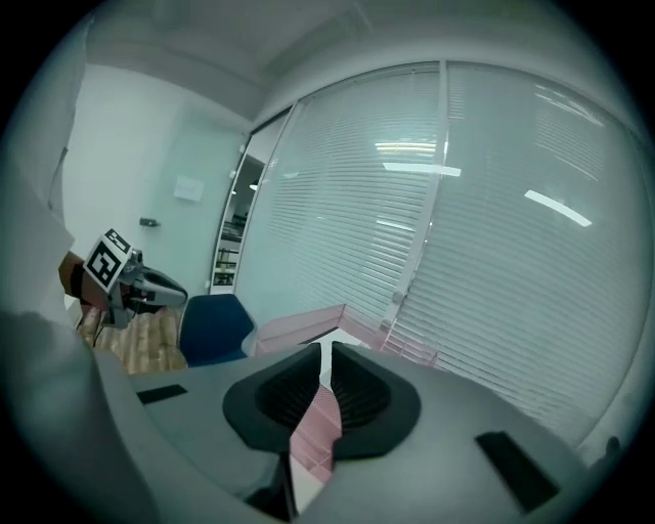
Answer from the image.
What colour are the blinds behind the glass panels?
White or pale grey.
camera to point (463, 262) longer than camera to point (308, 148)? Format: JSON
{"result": false}
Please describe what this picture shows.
A wide-angle view shows a gripper with black fingers in front of a pink object, in a room with a chair, a device bearing a black-and-white square marker, and glass panels with blinds.
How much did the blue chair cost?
The price of the chair cannot be determined from the photo.
